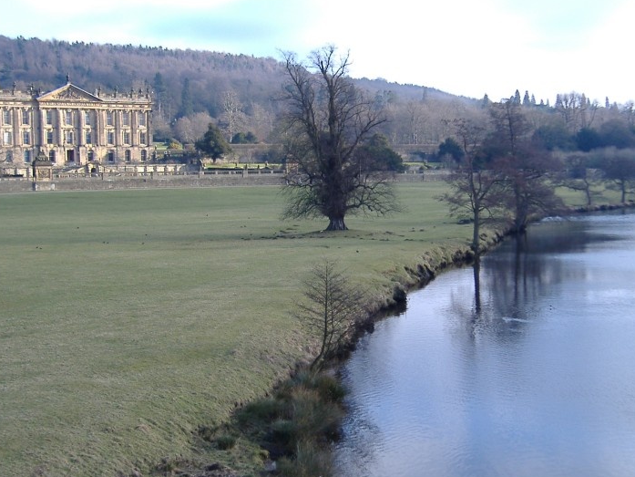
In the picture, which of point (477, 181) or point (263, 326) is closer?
point (263, 326)

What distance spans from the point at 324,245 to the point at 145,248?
25.8 feet

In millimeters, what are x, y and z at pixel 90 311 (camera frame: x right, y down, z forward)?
(-5421, 1749, 20429)

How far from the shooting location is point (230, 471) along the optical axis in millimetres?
12191

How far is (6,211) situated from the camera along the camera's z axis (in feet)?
206

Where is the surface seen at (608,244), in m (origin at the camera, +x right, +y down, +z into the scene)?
(15.82, 0.34, 45.18)

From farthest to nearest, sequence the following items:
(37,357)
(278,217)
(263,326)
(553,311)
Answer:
1. (278,217)
2. (553,311)
3. (263,326)
4. (37,357)

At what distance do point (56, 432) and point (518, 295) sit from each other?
68.2 feet

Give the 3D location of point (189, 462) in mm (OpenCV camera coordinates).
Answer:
(-1862, 3278, 12341)

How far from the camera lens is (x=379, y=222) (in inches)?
2108

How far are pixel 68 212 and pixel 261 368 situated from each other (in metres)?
48.6

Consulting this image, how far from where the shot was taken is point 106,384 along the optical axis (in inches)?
567

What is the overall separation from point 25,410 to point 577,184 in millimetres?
70724

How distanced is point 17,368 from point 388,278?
1683 centimetres

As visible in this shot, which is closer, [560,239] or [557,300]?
[557,300]

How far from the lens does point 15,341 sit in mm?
17118

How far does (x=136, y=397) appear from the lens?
548 inches

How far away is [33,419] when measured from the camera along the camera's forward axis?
1246 cm

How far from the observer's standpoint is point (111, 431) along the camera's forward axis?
1245 cm

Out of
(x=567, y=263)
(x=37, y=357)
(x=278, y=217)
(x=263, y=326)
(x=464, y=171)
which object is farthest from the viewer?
(x=278, y=217)

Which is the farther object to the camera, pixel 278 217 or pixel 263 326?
pixel 278 217

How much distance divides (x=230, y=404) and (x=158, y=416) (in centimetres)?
182

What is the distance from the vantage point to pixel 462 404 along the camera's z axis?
1641 centimetres
